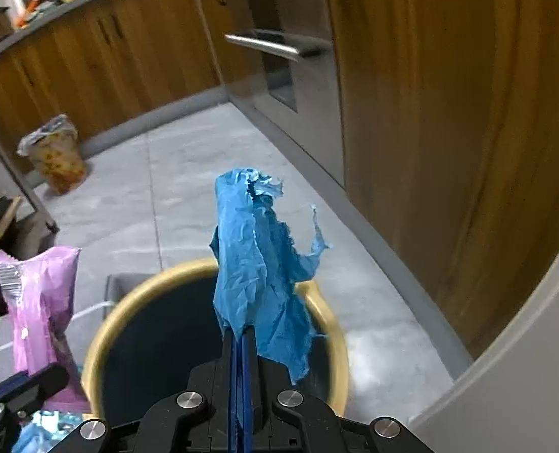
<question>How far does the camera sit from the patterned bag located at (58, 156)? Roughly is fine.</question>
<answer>About 103 centimeters.</answer>
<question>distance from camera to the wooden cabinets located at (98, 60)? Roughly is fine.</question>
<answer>110 centimeters from the camera.</answer>
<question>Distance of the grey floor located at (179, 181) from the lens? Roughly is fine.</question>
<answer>It's roughly 100 centimeters from the lens.</answer>
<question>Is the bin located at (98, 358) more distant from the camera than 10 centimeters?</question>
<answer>yes</answer>
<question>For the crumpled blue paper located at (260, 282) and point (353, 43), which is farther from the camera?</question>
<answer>Point (353, 43) is further away.</answer>
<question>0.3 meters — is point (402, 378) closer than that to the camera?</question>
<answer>no</answer>
